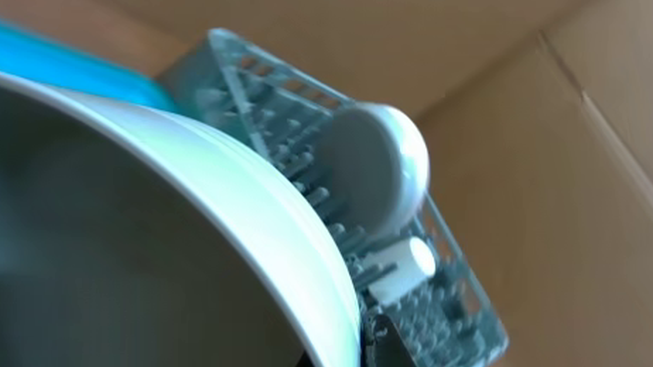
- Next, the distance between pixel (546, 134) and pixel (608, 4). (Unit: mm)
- 328mm
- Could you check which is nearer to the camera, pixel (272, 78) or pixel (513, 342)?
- Pixel (272, 78)
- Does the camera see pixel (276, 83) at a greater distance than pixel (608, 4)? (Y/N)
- N
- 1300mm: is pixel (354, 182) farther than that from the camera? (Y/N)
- N
